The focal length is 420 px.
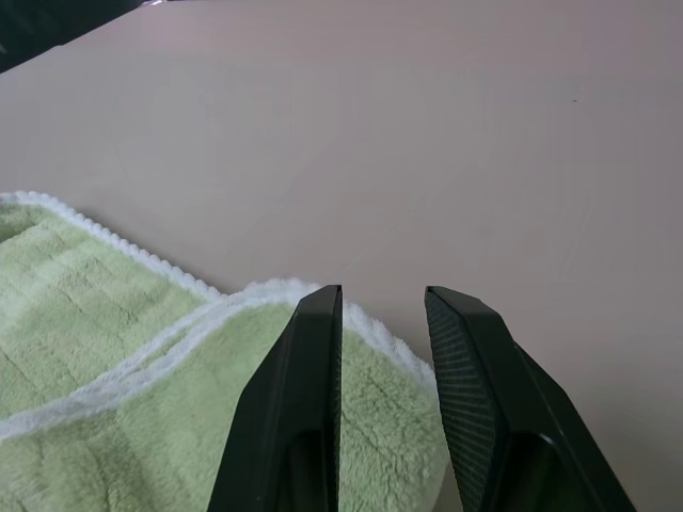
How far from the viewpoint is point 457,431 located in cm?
7.6

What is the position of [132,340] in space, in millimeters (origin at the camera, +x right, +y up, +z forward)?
(-88, -36, 181)

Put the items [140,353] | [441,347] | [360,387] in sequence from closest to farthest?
[441,347] < [360,387] < [140,353]

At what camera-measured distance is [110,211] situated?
0.879 feet

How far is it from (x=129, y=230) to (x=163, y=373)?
0.402ft

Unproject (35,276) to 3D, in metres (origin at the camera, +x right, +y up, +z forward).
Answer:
(-0.163, -0.011, 0.226)

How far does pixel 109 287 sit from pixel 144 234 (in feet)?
0.15

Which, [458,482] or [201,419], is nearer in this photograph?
[458,482]

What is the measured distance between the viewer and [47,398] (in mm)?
171

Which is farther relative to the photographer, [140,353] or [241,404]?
[140,353]

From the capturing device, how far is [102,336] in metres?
0.19

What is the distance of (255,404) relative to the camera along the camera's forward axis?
0.06 m

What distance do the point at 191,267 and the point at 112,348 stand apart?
0.06 meters

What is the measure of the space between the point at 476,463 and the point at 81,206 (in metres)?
0.29

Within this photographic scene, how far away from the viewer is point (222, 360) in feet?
0.52

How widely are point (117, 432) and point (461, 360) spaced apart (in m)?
0.13

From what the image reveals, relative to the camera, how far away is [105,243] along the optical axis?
0.23 meters

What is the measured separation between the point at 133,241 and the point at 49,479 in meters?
0.14

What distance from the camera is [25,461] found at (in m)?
0.13

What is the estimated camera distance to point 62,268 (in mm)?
224

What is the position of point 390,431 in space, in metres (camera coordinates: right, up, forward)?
(0.014, -0.044, 0.107)

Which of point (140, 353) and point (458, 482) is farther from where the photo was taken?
point (140, 353)

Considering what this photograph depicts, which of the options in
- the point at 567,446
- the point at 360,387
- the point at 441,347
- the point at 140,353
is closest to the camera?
the point at 567,446
